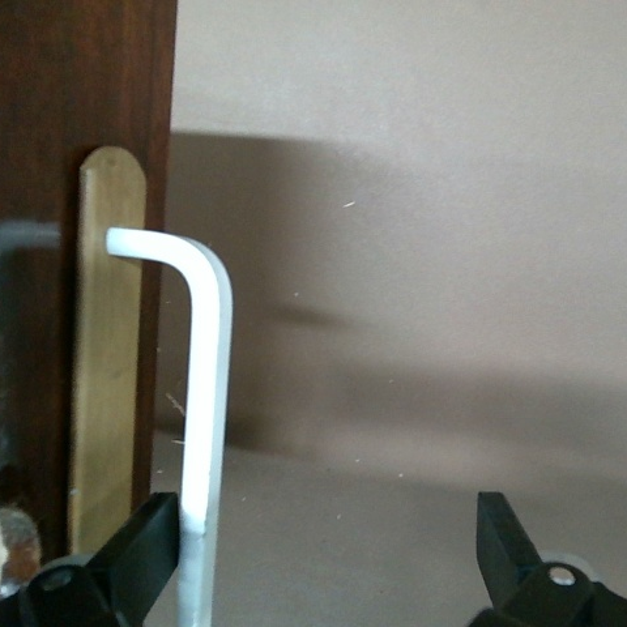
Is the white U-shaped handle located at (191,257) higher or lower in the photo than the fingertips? higher
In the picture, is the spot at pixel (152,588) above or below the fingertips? below
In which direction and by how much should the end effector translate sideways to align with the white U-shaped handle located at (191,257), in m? left by 0.03 m
